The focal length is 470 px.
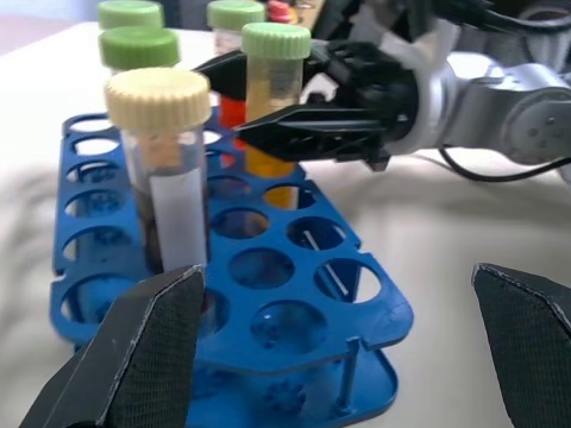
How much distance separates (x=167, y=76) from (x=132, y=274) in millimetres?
78

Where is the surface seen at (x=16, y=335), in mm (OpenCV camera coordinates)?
(-126, 57, 219)

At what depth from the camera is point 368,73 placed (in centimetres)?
26.2

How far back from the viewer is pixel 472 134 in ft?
1.02

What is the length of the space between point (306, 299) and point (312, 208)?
0.219ft

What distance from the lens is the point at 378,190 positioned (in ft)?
1.15

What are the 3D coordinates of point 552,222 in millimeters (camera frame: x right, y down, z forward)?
(187, 6, 323)

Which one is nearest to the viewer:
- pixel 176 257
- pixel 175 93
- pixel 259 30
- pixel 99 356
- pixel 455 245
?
pixel 99 356

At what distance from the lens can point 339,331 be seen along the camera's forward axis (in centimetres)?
16.7

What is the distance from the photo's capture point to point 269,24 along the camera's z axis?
24.2 cm

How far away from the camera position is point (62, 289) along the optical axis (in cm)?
17.6

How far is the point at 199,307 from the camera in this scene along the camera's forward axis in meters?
0.10

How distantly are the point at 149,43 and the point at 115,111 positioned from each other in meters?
0.07

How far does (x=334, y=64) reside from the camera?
277 mm

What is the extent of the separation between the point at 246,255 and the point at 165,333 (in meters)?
0.13

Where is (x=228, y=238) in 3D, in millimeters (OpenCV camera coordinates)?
(-25, 11, 213)

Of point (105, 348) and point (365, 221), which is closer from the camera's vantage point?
point (105, 348)

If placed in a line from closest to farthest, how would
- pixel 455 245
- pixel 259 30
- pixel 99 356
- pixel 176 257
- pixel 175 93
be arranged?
pixel 99 356 < pixel 175 93 < pixel 176 257 < pixel 259 30 < pixel 455 245

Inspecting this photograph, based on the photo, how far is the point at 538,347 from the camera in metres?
0.07

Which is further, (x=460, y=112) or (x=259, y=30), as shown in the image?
(x=460, y=112)

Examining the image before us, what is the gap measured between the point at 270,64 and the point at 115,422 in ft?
0.66

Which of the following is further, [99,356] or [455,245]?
[455,245]

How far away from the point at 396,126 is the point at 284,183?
0.244ft
